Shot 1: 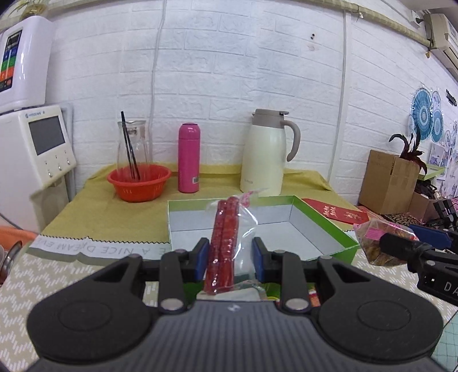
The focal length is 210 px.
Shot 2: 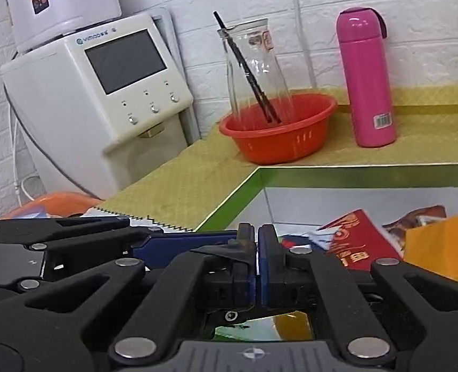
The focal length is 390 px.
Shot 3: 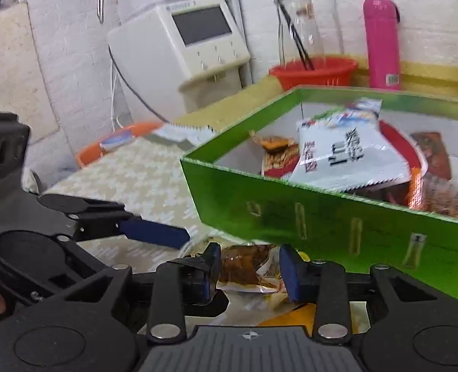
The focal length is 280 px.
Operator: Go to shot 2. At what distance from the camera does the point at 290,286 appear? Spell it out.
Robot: four inches
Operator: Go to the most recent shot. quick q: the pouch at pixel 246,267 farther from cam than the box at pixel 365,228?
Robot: yes
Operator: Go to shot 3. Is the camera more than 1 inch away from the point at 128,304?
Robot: yes
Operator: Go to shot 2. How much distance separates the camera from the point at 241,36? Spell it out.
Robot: twenty-two inches
